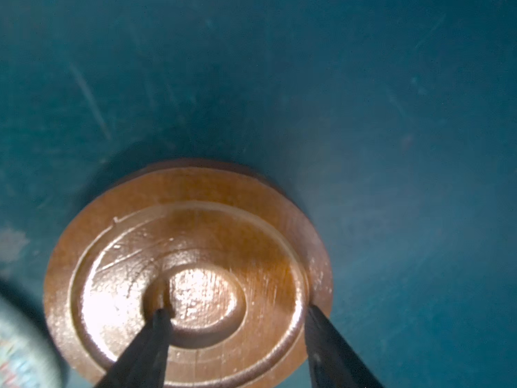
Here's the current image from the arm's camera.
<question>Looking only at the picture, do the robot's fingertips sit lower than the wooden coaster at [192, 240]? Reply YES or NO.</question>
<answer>YES.</answer>
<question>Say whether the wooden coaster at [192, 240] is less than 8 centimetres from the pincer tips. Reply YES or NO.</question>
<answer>YES.</answer>
